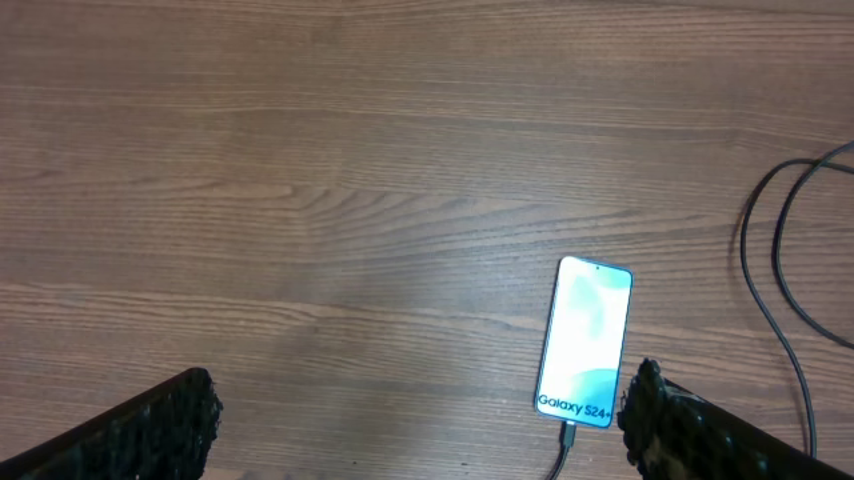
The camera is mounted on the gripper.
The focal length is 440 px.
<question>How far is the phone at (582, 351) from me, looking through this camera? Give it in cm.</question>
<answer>42.9 cm</answer>
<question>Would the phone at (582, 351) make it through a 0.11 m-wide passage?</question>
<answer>Yes</answer>
